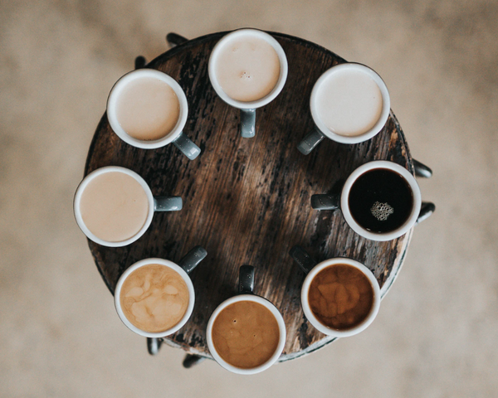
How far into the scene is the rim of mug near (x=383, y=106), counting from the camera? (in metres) 0.453 m.
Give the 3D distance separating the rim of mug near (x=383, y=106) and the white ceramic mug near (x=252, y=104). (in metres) 0.137 m.
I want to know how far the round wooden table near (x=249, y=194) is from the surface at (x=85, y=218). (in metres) 0.180 m.
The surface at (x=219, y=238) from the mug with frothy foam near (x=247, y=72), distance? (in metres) 0.186 m.
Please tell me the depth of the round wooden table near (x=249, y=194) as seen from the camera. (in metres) 0.499 m.
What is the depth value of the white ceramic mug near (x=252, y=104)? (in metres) 0.447 m.
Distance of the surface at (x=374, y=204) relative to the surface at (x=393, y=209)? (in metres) 0.020 m.
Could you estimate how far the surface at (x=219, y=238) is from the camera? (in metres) 0.497 m.
